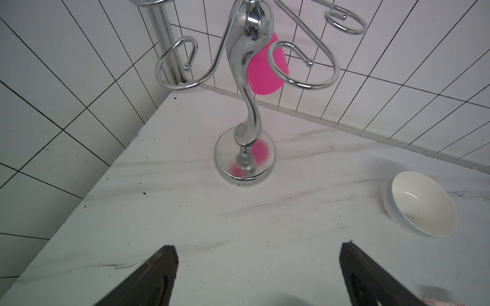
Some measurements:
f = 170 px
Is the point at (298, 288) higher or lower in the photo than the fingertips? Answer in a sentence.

In the photo, the point at (298, 288) appears lower than the fingertips.

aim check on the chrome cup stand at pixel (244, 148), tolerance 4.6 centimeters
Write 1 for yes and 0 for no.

0

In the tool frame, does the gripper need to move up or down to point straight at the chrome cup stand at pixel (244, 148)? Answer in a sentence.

In the gripper's frame, pointing straight at the chrome cup stand at pixel (244, 148) requires the gripper to move down.

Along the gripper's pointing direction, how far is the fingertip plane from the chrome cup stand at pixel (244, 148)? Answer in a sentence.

To be level with the chrome cup stand at pixel (244, 148), the gripper must still advance 0.278 meters.

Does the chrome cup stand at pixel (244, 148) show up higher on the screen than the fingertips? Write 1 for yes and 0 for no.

1.

